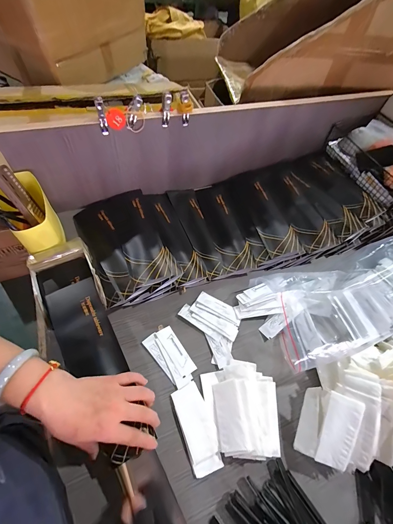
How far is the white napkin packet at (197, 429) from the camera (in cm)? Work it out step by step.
Edge pixels: (185, 385), (212, 473)
True size ~ 14.4 cm
Apparent size = sqrt((212 - 185)**2 + (473 - 385)**2) = 92 px
Focal length ~ 250 px
Distance from the camera = focal length * true size / apparent size = 250 * 14.4 / 92 = 39.1 cm
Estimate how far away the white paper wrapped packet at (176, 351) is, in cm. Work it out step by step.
Edge pixels: (161, 329), (190, 374)
True size ~ 9.7 cm
Apparent size = sqrt((190 - 161)**2 + (374 - 329)**2) = 54 px
Distance from the camera = focal length * true size / apparent size = 250 * 9.7 / 54 = 44.9 cm
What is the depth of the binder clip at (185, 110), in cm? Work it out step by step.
Edge pixels: (185, 89), (185, 126)
True size ~ 7.5 cm
Apparent size = 126 - 89 = 37 px
Distance from the camera = focal length * true size / apparent size = 250 * 7.5 / 37 = 50.7 cm
